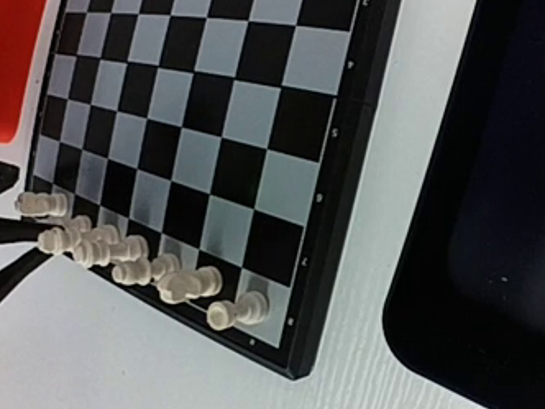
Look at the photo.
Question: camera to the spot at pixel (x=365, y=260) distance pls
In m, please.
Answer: 0.271

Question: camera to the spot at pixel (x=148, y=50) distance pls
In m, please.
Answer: 0.341

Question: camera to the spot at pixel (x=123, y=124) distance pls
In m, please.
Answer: 0.353

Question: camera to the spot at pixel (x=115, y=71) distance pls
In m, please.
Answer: 0.360

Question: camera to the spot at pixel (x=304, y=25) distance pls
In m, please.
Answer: 0.274

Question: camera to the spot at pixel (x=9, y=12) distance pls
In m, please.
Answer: 0.425

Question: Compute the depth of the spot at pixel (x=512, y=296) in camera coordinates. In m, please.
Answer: 0.226

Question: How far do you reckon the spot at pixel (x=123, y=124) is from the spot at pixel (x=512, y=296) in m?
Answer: 0.253

